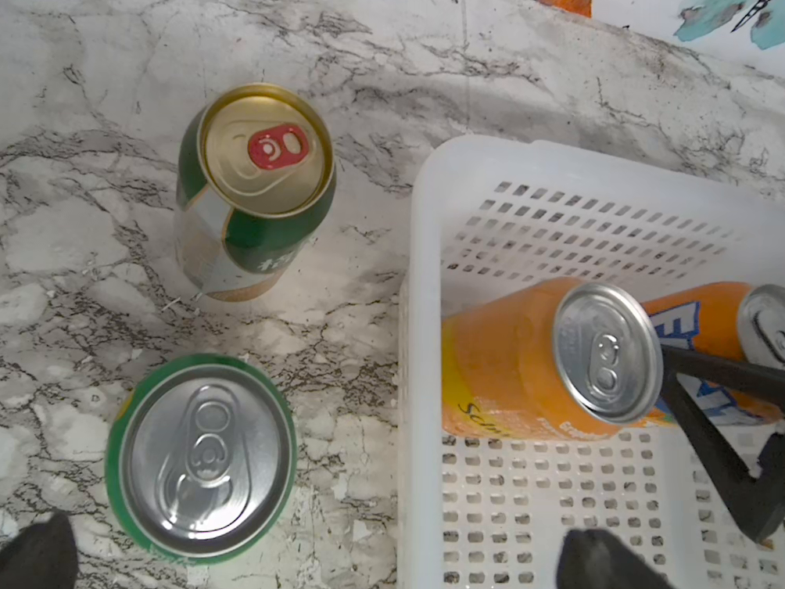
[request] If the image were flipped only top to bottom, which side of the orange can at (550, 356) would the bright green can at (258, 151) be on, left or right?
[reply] Left
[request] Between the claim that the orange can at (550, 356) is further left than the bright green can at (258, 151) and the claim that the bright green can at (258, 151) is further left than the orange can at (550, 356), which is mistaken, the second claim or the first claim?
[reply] The first claim
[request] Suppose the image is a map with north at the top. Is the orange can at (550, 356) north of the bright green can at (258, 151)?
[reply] No
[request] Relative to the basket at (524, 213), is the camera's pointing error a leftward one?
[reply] Yes
